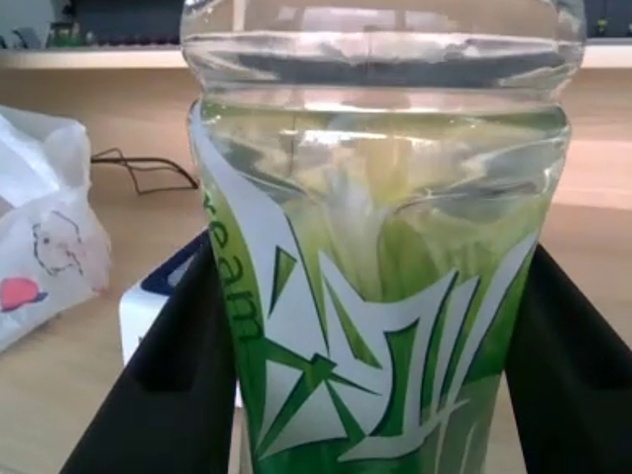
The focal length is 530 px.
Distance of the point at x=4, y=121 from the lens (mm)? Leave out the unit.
484
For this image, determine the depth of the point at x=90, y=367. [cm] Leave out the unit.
36.3
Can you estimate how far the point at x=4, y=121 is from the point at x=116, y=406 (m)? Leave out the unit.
0.493
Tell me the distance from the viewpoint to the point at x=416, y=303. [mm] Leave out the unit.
79
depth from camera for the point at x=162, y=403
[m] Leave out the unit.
0.078
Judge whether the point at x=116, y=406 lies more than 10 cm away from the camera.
No.
